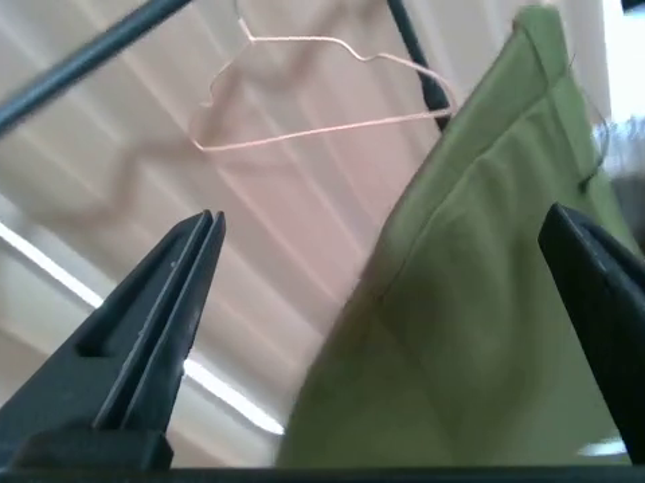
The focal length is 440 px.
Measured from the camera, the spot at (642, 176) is 95.7 cm away.
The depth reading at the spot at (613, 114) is 132.9 cm.
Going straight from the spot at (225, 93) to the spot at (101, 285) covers 34.0 cm.
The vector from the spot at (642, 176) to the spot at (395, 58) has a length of 65.5 cm.
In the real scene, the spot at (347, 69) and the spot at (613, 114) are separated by 103.5 cm, point to point.
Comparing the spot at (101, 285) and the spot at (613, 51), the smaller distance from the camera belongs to the spot at (101, 285).
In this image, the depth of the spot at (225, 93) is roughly 68.6 cm.
